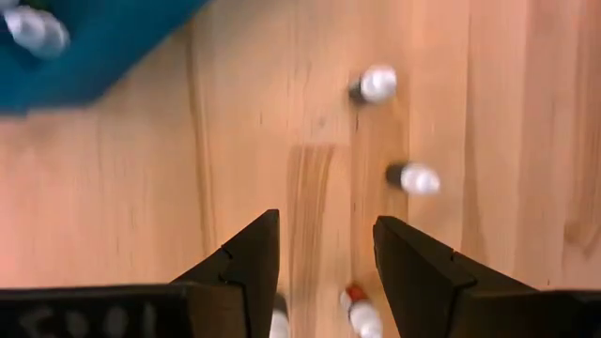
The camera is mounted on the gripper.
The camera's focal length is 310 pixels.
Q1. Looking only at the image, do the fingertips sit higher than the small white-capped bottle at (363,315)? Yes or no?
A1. Yes.

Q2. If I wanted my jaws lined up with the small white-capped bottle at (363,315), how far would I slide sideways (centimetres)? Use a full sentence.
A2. To line the gripper up with the small white-capped bottle at (363,315), it needs to move 2.6 cm right.

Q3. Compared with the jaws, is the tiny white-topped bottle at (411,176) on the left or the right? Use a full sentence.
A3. Aligning the TCP with the tiny white-topped bottle at (411,176) requires a shift to the right.

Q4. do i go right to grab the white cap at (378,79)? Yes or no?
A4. yes

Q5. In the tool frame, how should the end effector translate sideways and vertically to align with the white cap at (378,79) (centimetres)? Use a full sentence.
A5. Aligning the claw with the white cap at (378,79) in the end effector's frame takes 3.0 cm right and 4.7 cm up.

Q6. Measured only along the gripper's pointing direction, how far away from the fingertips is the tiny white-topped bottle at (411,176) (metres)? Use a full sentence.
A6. The gripper's remaining advance to be level with the tiny white-topped bottle at (411,176) is 0.072 m.

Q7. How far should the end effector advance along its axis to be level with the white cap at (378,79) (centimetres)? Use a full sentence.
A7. The approach depth from the fingertips to the white cap at (378,79) is about 7.3 cm.

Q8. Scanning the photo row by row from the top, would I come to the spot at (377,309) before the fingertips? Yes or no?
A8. No.

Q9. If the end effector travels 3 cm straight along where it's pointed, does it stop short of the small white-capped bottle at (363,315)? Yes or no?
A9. yes

